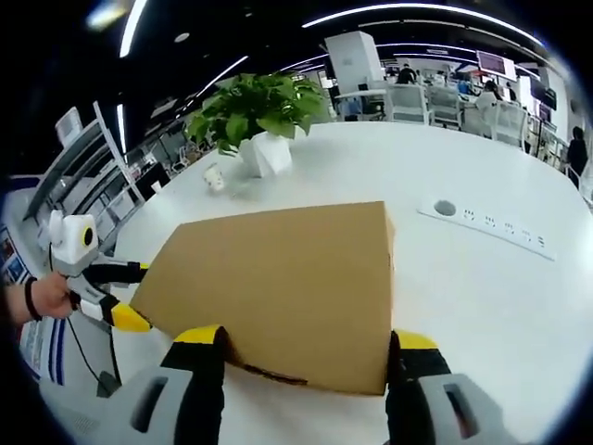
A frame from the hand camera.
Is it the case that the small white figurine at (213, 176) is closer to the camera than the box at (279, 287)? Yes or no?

no

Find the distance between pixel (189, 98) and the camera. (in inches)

Close to 160.2 in.

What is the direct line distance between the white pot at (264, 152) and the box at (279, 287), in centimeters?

Straight line: 44.7 cm.

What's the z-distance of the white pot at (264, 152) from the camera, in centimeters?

47.4 cm or so.

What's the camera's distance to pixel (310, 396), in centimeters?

Its depth is about 14.1 cm.

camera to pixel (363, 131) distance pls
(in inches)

Somewhere near 25.5 in.

